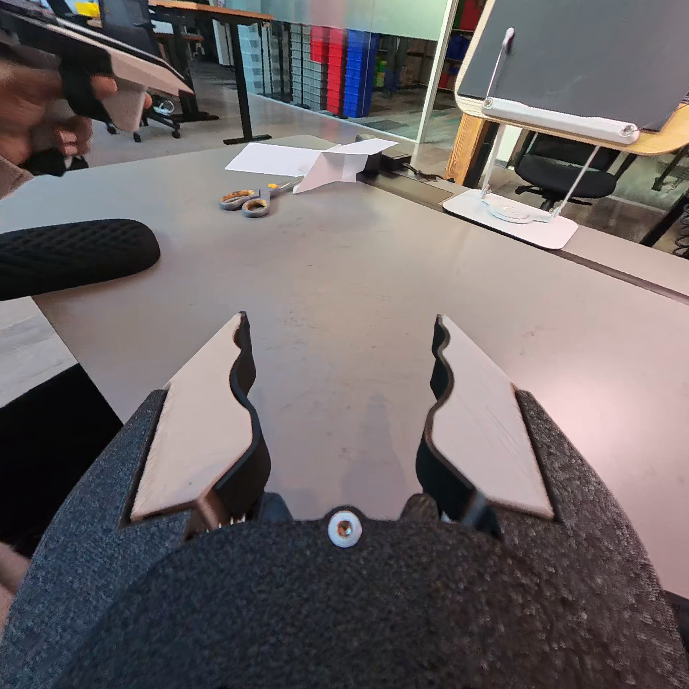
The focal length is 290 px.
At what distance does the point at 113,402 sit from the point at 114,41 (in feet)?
1.136

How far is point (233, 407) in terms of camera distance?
0.082 meters

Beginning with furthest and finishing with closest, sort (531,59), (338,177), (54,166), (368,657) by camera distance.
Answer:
(338,177), (531,59), (54,166), (368,657)

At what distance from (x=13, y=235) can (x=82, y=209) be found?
0.126 metres

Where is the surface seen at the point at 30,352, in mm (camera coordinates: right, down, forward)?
(-1153, 31, 1062)

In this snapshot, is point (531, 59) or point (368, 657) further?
point (531, 59)

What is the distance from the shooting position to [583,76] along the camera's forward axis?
394 millimetres

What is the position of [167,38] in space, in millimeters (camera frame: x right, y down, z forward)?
(-1803, -3121, 2949)

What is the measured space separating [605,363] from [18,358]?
5.337 ft

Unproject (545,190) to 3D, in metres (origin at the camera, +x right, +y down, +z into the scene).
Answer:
(1.240, -0.953, 1.783)

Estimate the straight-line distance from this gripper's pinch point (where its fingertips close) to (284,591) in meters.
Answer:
0.121

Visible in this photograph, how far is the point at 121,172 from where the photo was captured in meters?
0.552

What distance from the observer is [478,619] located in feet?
0.137

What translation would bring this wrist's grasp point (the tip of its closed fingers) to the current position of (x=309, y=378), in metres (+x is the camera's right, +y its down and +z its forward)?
(-0.033, 0.046, 0.114)

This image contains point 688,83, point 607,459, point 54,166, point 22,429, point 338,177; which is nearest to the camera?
point 607,459

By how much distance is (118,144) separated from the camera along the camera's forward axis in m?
2.688

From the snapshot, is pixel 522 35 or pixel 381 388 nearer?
pixel 381 388

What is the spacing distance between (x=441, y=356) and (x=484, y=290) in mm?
329

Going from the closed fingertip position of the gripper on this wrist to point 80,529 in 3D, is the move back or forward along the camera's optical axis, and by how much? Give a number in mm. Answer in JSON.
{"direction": "back", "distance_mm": 98}

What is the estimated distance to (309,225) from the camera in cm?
47.1

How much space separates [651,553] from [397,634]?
267 mm

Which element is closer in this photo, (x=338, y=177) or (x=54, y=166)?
(x=54, y=166)

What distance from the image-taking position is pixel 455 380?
92 millimetres

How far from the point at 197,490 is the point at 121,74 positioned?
14.05 inches

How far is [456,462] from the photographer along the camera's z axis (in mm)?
68

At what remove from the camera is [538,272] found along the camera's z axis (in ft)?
1.411

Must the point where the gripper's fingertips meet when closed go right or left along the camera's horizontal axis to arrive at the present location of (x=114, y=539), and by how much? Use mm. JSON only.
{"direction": "left", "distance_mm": 43}
